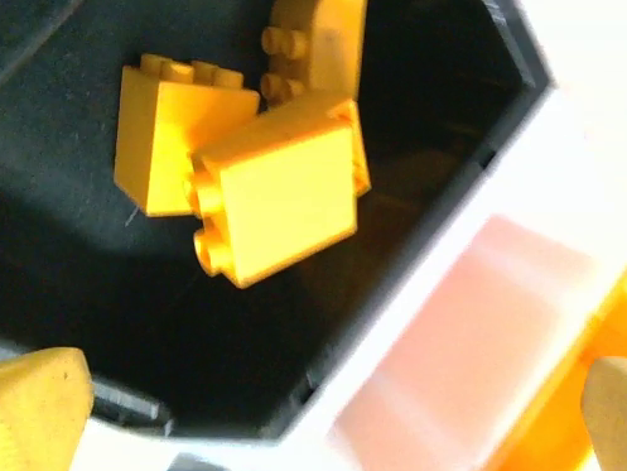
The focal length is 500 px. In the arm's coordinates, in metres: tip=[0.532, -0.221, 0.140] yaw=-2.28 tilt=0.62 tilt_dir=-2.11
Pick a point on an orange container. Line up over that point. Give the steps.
Orange container: at (569, 419)
Where the gripper would land: (243, 285)
Offset right in the image ~ 0.201 m
Offset up in the image ~ -0.161 m
Image right, in the arm's axes = (cos(yaw), sin(yaw)) = (cos(-2.28), sin(-2.28)) = (-0.651, -0.759)
Image up, in the arm's axes = (-sin(yaw), cos(yaw)) = (0.759, -0.651)
Move = offset right * image right + offset up * image up = 0.201 * (-0.651, -0.759) + (-0.161) * (0.759, -0.651) = (-0.253, -0.048) m
Target = tip + move = (0.532, -0.221) + (-0.253, -0.048) = (0.279, -0.269) m
Distance to move = sqrt((-0.253)**2 + (-0.048)**2) = 0.258 m
Already lined up (within 0.02 m)? 0.258 >= 0.02, so no
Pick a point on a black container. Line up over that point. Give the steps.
Black container: at (52, 268)
Where the gripper would land: (243, 285)
Offset right in the image ~ -0.037 m
Offset up in the image ~ -0.016 m, ignoring height (the point only appears above the landing spot because of the viewpoint)
Image right, in the arm's axes = (cos(yaw), sin(yaw)) = (cos(-2.28), sin(-2.28)) = (-0.651, -0.759)
Image up, in the arm's axes = (-sin(yaw), cos(yaw)) = (0.759, -0.651)
Move = offset right * image right + offset up * image up = -0.037 * (-0.651, -0.759) + (-0.016) * (0.759, -0.651) = (0.012, 0.038) m
Target = tip + move = (0.532, -0.221) + (0.012, 0.038) = (0.544, -0.183) m
Distance to move = sqrt(0.012**2 + 0.038**2) = 0.040 m
Already lined up (within 0.02 m)? 0.040 >= 0.02, so no
